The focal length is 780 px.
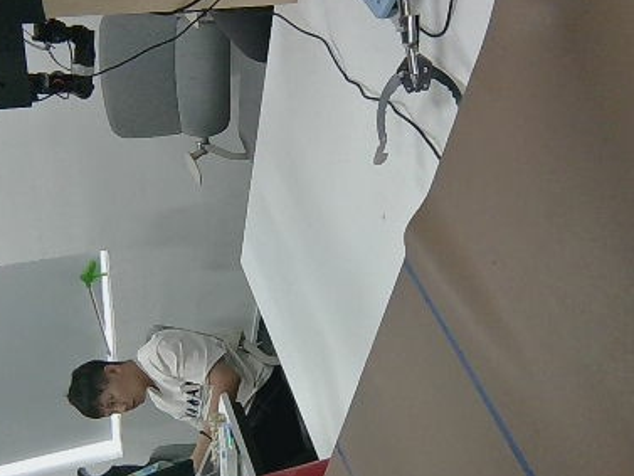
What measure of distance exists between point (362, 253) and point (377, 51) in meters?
0.309

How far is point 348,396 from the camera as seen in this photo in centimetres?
133.2

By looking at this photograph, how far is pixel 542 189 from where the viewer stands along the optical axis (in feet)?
1.988

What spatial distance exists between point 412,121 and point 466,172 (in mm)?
296

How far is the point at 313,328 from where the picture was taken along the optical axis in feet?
4.733

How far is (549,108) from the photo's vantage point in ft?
1.921

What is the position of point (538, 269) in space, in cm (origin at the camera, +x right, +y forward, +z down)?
(17.7, 62.5, 2.6)

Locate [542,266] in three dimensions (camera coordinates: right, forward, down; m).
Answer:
(0.178, 0.620, 0.023)

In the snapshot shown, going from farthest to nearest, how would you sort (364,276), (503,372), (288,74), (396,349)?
(288,74)
(364,276)
(396,349)
(503,372)

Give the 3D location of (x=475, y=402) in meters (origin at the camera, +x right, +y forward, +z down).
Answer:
(0.152, 0.748, 0.159)

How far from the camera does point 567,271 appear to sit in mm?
593

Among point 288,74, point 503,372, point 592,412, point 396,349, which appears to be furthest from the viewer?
point 288,74

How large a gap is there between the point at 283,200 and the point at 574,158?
0.958 m

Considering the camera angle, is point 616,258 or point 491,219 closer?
point 616,258

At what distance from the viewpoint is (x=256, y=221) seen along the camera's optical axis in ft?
5.500

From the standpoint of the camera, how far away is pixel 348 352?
4.271 ft

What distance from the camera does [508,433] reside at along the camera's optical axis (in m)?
0.700

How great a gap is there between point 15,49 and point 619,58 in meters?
0.930

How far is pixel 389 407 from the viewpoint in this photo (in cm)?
93.2

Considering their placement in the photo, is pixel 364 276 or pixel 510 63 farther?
pixel 364 276

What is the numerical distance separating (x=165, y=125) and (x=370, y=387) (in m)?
1.933

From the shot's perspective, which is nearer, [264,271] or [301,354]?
[301,354]

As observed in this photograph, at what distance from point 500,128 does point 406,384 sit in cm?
35.0
